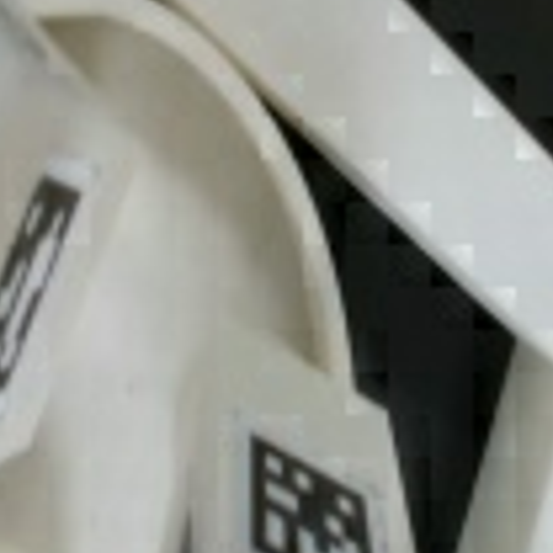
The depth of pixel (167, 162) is 17.1 cm.
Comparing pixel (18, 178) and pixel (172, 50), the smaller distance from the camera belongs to pixel (18, 178).
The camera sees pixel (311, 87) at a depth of 15.5 cm.
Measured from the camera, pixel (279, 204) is 17.1 cm away.
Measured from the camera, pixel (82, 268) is 14.3 cm away.
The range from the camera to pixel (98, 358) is 17.3 cm.
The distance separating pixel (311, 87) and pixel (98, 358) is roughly 5.3 cm.
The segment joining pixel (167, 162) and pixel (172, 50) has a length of 1.4 cm.
